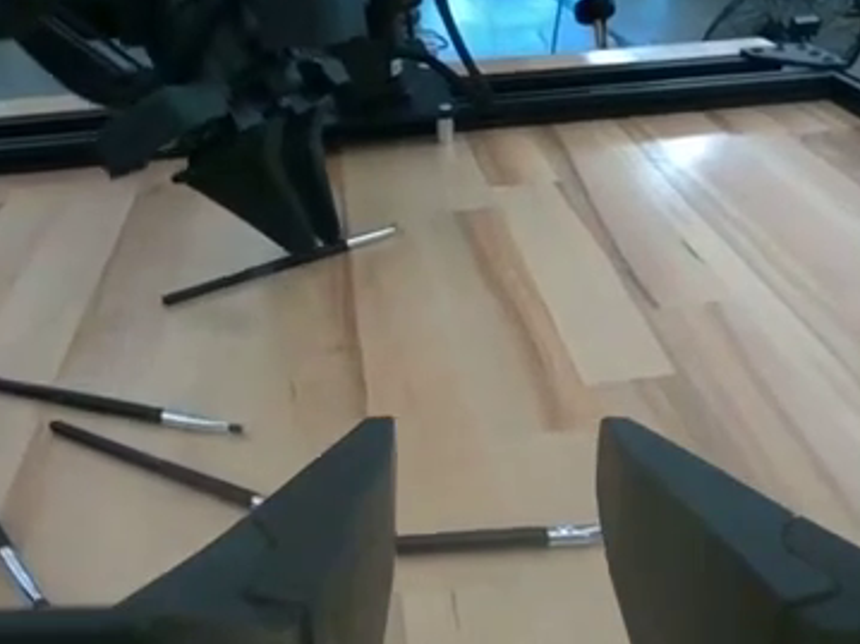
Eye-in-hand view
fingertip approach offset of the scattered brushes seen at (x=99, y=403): 8 inches
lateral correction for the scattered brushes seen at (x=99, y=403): left
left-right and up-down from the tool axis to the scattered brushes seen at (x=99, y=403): 6 inches to the left, then 4 inches down
